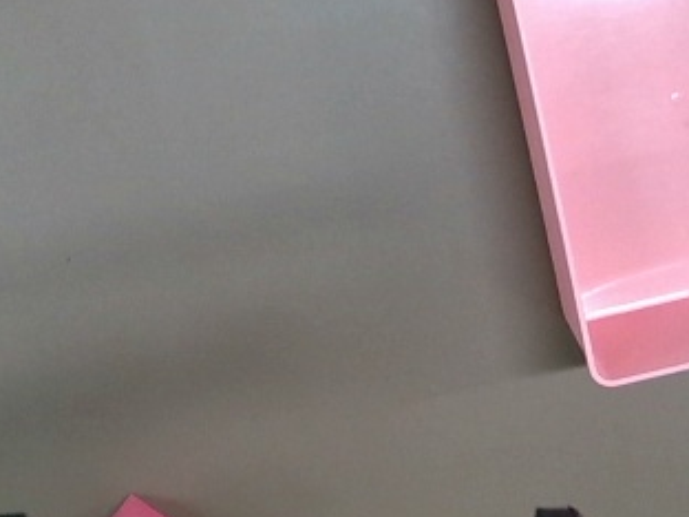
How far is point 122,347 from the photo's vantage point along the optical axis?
2.175 ft

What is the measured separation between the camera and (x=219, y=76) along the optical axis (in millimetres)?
614

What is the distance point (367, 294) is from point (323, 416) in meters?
0.10

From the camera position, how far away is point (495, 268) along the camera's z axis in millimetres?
647

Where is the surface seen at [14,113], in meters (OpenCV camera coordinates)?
(-0.242, -0.106, 0.620)

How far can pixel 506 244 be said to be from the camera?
64.2cm

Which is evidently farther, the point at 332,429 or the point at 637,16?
the point at 332,429

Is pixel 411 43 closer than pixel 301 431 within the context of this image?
Yes

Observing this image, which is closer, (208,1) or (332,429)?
(208,1)

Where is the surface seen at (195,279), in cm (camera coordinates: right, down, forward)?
(-11.3, 1.5, 65.0)

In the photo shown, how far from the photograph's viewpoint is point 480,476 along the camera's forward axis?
2.255 ft

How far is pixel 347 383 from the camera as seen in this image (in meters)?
0.67

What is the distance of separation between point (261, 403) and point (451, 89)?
281mm

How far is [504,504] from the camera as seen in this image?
27.28 inches

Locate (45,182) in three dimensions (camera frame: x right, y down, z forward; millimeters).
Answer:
(-223, -57, 632)

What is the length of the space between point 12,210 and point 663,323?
487 millimetres

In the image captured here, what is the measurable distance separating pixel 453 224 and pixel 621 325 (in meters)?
0.14

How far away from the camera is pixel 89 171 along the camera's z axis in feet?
2.07

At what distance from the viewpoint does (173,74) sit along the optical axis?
61.3 cm

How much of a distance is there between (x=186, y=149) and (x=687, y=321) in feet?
1.26

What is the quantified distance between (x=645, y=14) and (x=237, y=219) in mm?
332
